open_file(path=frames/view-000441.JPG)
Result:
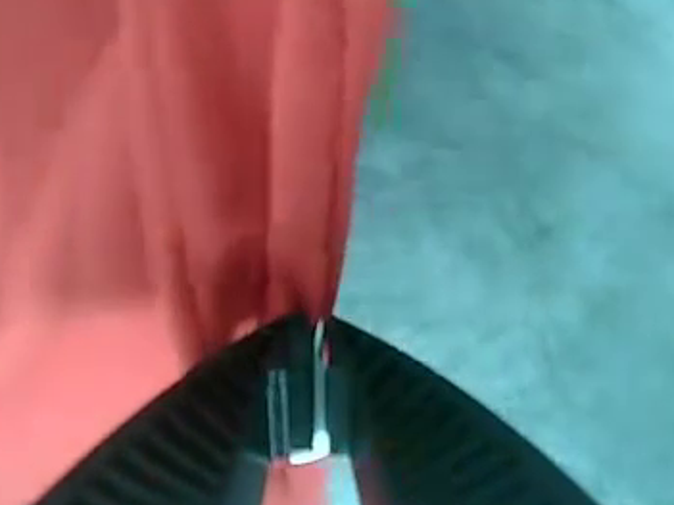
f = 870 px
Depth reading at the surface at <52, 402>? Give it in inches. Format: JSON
{"answer_in": 5.6}
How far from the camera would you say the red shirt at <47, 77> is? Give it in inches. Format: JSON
{"answer_in": 4.5}
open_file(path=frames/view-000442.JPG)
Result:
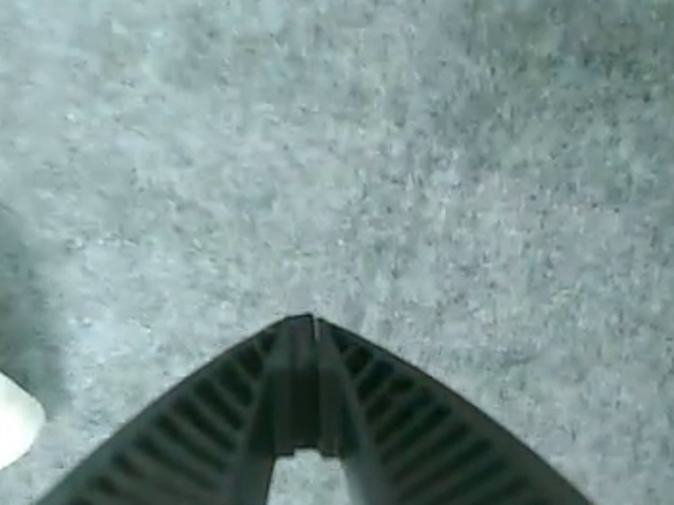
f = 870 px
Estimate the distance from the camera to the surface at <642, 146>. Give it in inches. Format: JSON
{"answer_in": 8.4}
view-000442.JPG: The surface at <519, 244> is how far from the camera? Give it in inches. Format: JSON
{"answer_in": 8.7}
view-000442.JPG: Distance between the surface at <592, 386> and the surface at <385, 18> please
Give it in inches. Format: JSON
{"answer_in": 4.3}
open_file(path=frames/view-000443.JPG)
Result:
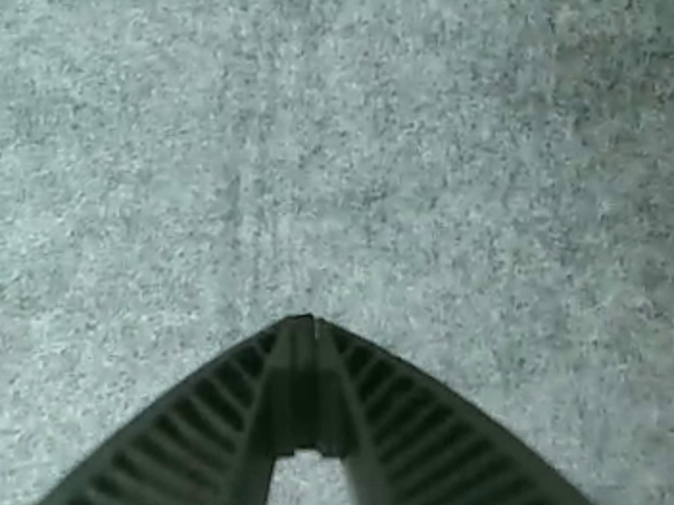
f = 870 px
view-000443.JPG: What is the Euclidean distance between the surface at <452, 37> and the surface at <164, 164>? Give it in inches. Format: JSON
{"answer_in": 3.7}
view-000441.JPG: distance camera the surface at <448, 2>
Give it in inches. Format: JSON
{"answer_in": 4.7}
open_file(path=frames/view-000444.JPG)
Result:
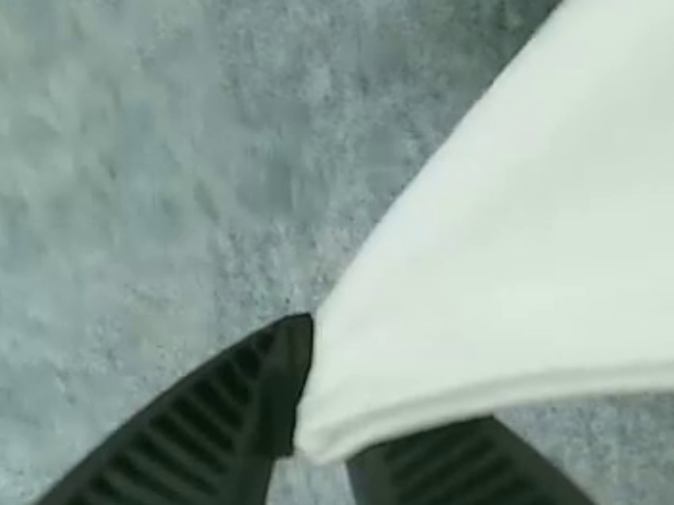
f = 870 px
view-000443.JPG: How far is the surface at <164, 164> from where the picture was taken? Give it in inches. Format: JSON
{"answer_in": 10.4}
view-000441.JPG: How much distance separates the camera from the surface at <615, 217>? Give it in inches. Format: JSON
{"answer_in": 5.8}
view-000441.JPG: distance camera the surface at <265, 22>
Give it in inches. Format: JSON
{"answer_in": 4.4}
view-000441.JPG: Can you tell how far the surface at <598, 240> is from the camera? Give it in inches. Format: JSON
{"answer_in": 5.9}
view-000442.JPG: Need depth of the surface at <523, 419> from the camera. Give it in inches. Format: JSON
{"answer_in": 9.1}
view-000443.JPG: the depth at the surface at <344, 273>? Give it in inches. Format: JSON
{"answer_in": 10.3}
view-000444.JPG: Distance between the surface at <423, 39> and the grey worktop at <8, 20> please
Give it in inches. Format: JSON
{"answer_in": 4.1}
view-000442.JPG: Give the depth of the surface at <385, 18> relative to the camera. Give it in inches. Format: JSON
{"answer_in": 8.3}
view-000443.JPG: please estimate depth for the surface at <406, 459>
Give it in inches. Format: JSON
{"answer_in": 3.8}
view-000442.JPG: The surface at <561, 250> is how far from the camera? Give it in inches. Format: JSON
{"answer_in": 8.7}
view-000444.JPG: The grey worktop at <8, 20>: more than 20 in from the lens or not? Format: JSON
{"answer": false}
